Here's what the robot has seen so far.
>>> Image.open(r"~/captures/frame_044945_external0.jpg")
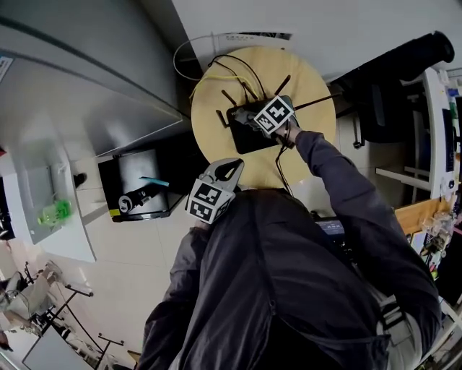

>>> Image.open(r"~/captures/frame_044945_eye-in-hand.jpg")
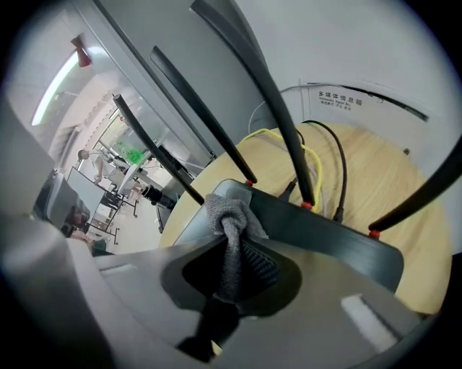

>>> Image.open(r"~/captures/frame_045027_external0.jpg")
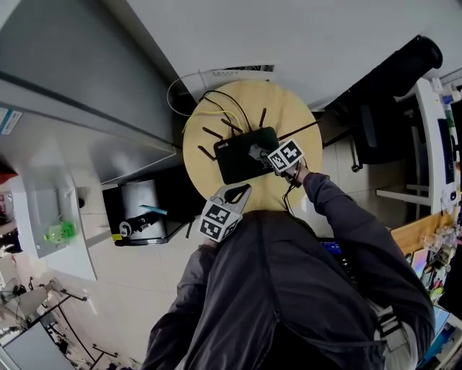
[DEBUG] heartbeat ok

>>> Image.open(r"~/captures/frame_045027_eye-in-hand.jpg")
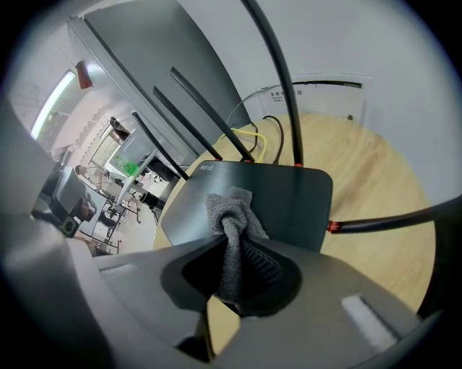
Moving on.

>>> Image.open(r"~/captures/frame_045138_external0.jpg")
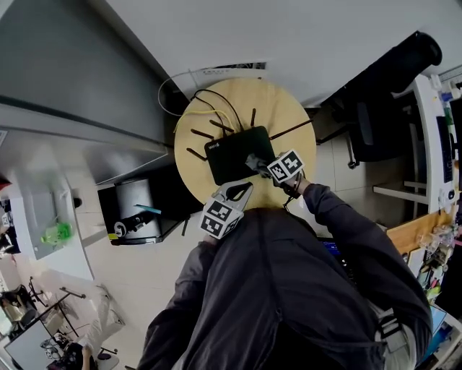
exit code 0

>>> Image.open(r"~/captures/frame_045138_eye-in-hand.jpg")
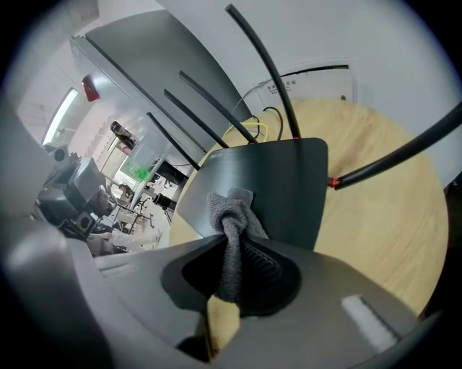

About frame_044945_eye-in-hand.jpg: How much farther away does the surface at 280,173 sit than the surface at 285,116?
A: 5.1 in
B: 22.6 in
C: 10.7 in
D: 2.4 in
A

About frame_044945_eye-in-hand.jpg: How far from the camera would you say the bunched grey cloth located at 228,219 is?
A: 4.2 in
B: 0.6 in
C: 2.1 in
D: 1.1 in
A

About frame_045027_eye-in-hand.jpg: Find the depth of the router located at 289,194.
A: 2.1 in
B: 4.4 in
B

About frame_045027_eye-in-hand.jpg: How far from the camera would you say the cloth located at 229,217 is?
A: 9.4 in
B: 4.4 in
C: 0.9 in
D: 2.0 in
B

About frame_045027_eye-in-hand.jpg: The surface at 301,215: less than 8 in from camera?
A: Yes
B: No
A

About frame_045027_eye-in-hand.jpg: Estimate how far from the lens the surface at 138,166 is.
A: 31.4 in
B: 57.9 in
A

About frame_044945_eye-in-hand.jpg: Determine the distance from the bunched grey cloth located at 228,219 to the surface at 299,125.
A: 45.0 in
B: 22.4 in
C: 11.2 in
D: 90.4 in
C

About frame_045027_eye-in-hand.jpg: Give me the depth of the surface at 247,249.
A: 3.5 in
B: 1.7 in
A

